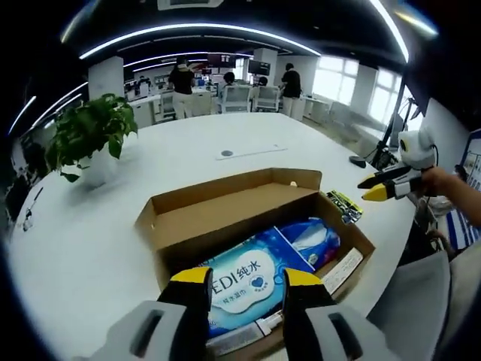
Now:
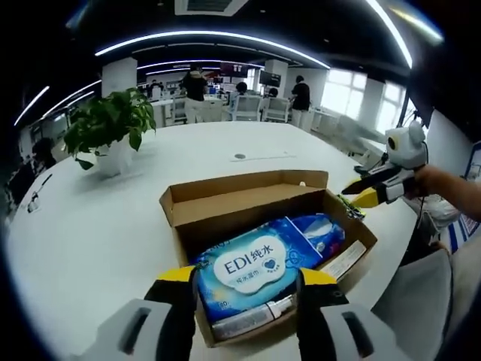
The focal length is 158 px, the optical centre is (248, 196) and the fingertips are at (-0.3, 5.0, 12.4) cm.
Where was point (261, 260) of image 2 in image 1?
[248, 279]
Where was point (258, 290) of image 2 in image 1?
[247, 309]
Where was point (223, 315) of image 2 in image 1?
[213, 334]
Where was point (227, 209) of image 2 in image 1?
[211, 224]
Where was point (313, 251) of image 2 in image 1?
[305, 264]
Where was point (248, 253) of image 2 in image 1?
[234, 270]
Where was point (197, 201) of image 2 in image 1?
[180, 212]
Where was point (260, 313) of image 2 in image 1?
[249, 331]
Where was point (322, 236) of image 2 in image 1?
[315, 247]
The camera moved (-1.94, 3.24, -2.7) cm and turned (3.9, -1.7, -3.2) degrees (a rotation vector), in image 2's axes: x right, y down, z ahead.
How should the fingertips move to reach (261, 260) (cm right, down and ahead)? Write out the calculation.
In image 1: (248, 279)
Lens distortion: too large to triangulate
Estimated depth ≈ 21.4 cm
Right of the camera ≈ 1.9 cm
Down from the camera ≈ 9.2 cm
Offset = (right, down, depth) − fingertips = (1.9, 9.2, 21.4) − (-0.3, 5.0, 12.4) = (2.2, 4.2, 9.0) cm
Is that point where the fingertips would close? no
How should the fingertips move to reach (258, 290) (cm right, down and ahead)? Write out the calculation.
In image 1: (247, 309)
Lens distortion: too large to triangulate
Estimated depth ≈ 18.6 cm
Right of the camera ≈ 1.5 cm
Down from the camera ≈ 12.6 cm
Offset = (right, down, depth) − fingertips = (1.5, 12.6, 18.6) − (-0.3, 5.0, 12.4) = (1.8, 7.6, 6.2) cm
Is that point where the fingertips would close? no
